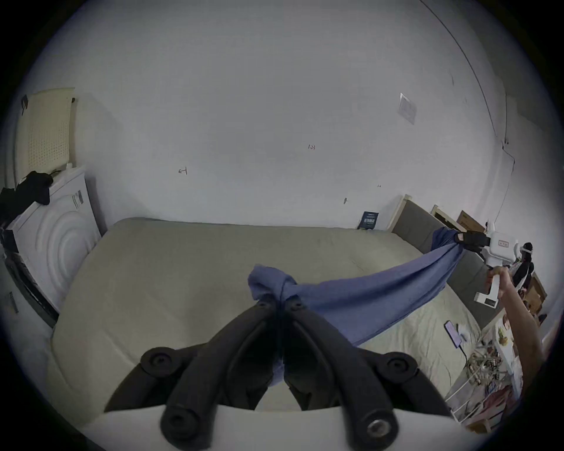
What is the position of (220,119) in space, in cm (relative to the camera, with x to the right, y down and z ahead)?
(-28.1, -49.0, 62.7)

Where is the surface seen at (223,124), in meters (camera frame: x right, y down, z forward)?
(-0.272, -0.466, 0.644)

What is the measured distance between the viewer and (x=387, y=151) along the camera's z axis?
91.7 centimetres

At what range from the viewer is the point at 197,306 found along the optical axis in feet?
1.415

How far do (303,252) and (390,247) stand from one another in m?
0.684

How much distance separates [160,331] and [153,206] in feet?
2.276

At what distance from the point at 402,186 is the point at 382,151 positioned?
16.28 inches

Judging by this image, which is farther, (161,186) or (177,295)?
(161,186)

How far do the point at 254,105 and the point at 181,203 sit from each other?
62.2 cm

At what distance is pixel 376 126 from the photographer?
80.7cm

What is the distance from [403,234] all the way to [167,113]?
5.637 ft

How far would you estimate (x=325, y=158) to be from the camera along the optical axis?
86.1cm

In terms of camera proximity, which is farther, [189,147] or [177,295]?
[189,147]

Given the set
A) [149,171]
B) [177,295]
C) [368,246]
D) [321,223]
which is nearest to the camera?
[177,295]

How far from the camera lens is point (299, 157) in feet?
2.697

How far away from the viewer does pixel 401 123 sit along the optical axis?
0.815 meters

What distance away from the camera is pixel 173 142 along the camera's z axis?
61.6 cm

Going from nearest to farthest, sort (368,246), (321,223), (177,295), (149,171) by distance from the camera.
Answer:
1. (177,295)
2. (149,171)
3. (368,246)
4. (321,223)

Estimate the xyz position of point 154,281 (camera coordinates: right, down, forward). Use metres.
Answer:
(-0.446, 0.193, 0.447)

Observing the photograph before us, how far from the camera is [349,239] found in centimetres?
98.9

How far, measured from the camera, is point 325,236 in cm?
95.5

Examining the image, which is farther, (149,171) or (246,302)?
(149,171)

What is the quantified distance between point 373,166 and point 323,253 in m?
0.687
